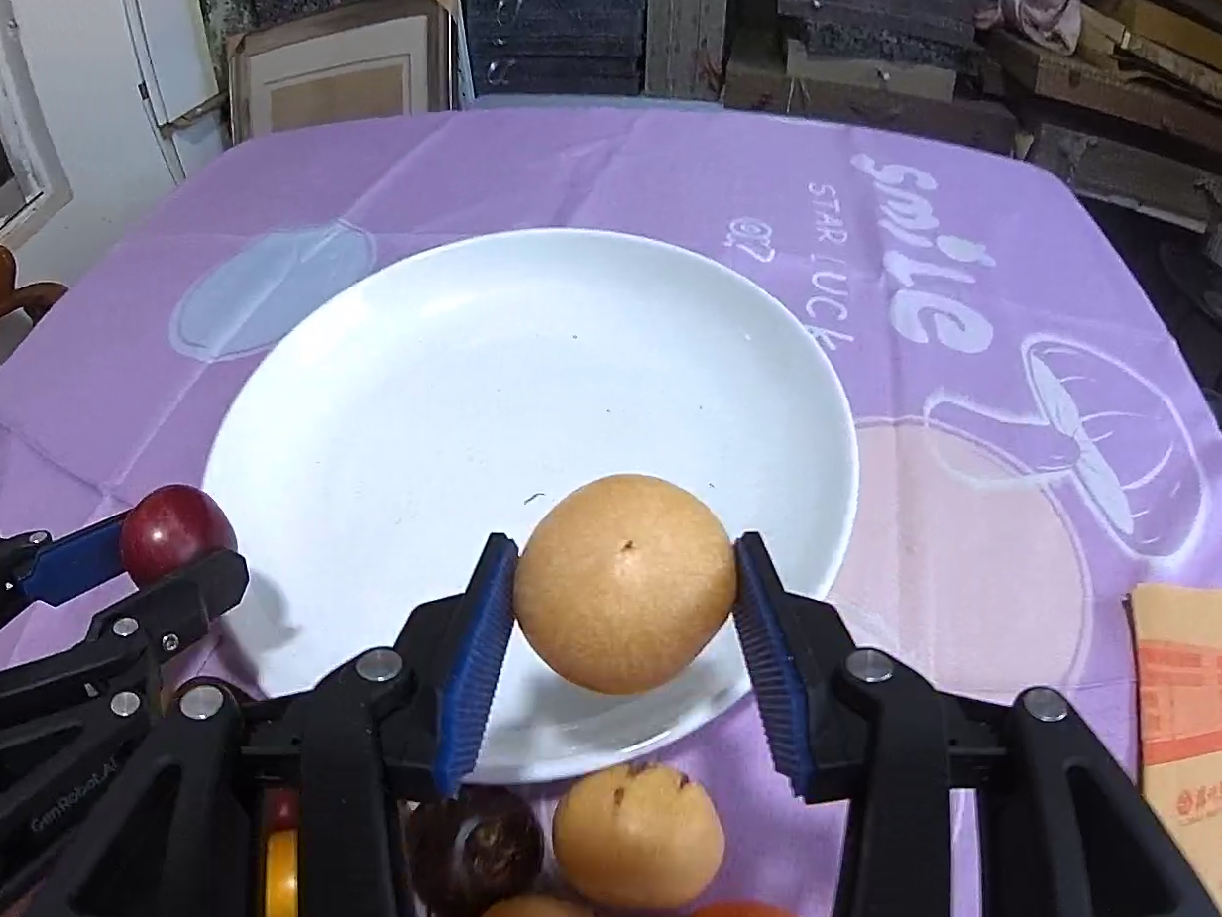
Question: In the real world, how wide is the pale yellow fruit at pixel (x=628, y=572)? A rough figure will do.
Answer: About 4 centimeters across.

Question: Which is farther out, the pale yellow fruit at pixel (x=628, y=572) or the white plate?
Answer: The white plate is further.

